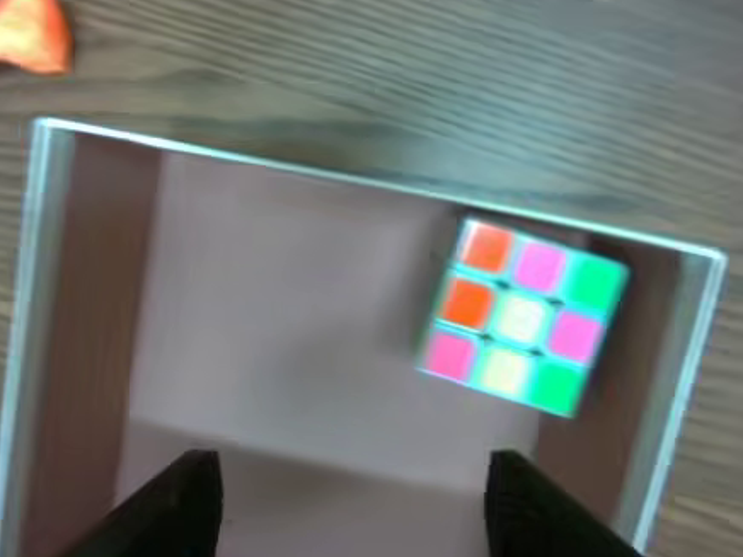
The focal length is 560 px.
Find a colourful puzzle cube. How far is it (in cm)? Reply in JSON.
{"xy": [530, 292], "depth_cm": 18.7}
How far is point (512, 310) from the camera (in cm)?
18.8
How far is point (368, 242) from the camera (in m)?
0.241
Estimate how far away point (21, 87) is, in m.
0.242
